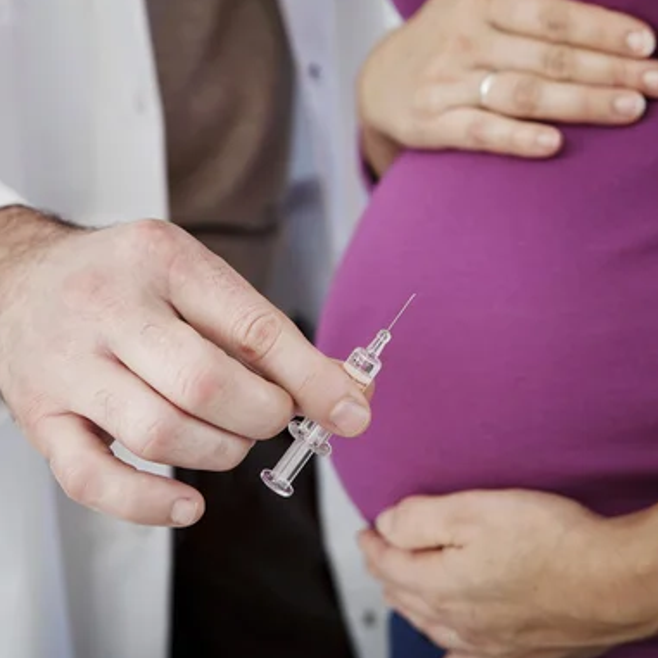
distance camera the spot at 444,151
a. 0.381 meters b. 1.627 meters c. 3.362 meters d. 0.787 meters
d.
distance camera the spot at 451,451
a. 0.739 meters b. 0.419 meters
a.
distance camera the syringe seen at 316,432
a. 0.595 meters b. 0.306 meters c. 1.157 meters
a.
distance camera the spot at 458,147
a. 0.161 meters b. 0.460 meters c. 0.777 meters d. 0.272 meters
c.
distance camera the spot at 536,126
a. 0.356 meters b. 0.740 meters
b.
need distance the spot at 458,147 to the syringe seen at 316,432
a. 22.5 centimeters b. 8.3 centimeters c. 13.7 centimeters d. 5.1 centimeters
a.
